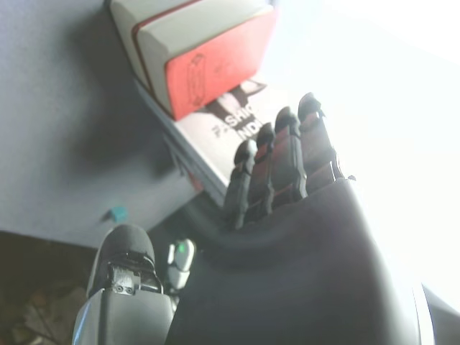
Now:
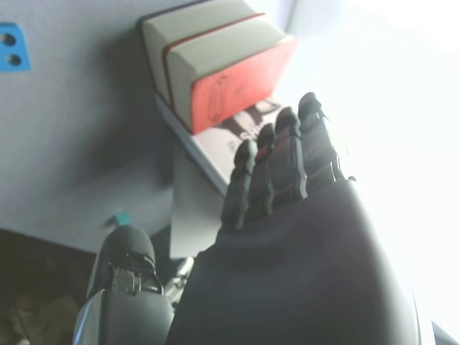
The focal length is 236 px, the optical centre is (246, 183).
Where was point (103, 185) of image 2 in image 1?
[93, 179]
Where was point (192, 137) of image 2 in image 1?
[175, 124]
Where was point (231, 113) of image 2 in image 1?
[214, 96]
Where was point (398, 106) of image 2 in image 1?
[392, 77]
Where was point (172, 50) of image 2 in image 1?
[142, 29]
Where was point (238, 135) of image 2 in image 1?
[223, 119]
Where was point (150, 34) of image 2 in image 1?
[119, 14]
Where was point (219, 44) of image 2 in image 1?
[192, 19]
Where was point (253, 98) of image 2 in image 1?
[236, 78]
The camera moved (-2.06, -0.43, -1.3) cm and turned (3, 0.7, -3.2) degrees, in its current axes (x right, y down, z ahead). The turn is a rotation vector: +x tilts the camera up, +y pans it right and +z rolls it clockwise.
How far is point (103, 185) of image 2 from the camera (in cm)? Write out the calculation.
Same point in image 1: (93, 179)
Lens distortion: small
Without the rotation = (93, 179) rotated by (-3, -0.7, 3.2) degrees = (89, 183)
Shift in x = 89 − 103 = -14 px
Pixels from centre = 89 − 246 = -157 px
Depth = (focal length × move right − pixels from centre × move ahead) ÷ shift = (236 × (-2.06) − (-157) × (-1.3)) ÷ (-14) = (-486.16 − 204.1) ÷ (-14) = -690.26 ÷ (-14) = 49.3 cm
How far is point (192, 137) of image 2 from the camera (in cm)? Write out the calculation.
Same point in image 1: (175, 124)
Lens distortion: small
Without the rotation = (175, 124) rotated by (-3, -0.7, 3.2) degrees = (176, 133)
Shift in x = 176 − 192 = -16 px
Pixels from centre = 176 − 246 = -70 px
Depth = (focal length × move right − pixels from centre × move ahead) ÷ shift = (236 × (-2.06) − (-70) × (-1.3)) ÷ (-16) = (-486.16 − 91) ÷ (-16) = -577.16 ÷ (-16) = 36.1 cm
